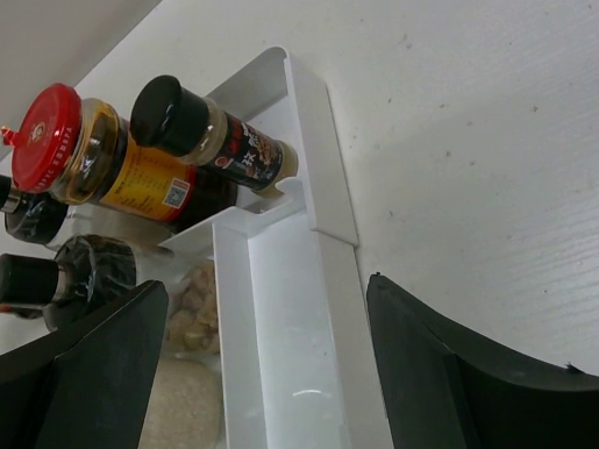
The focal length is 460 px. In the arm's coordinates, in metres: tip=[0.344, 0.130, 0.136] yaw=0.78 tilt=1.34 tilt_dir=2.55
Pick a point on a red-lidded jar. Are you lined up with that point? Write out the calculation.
Red-lidded jar: pixel (76, 154)
Where the gripper would land if lowered straight down: (421, 330)
Offset right in the picture ~ -0.127 m
Offset up in the picture ~ 0.096 m
Picture right, in the arm's axes = (cos(yaw), sin(yaw)) = (cos(0.78), sin(0.78)) = (0.711, 0.703)
Picture up, in the arm's axes = (-sin(yaw), cos(yaw)) = (-0.703, 0.711)
Move = offset right * picture right + offset up * picture up = -0.127 * (0.711, 0.703) + 0.096 * (-0.703, 0.711) = (-0.158, -0.021) m
Goal = tip + move = (0.344, 0.130) + (-0.158, -0.021) = (0.186, 0.109) m
Length of the move = sqrt((-0.158)**2 + (-0.021)**2) = 0.159 m
Lined up (within 0.02 m)? 0.159 >= 0.02, so no
